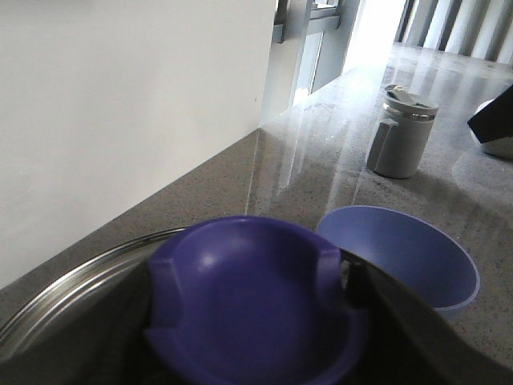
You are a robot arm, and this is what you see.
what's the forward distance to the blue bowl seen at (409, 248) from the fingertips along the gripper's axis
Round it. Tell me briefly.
11 inches or so.

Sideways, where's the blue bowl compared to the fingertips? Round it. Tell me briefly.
For the blue bowl: 7 inches to the right.

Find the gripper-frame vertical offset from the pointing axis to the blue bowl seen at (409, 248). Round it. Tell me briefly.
It's 6 inches down.

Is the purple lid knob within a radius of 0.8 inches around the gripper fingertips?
yes

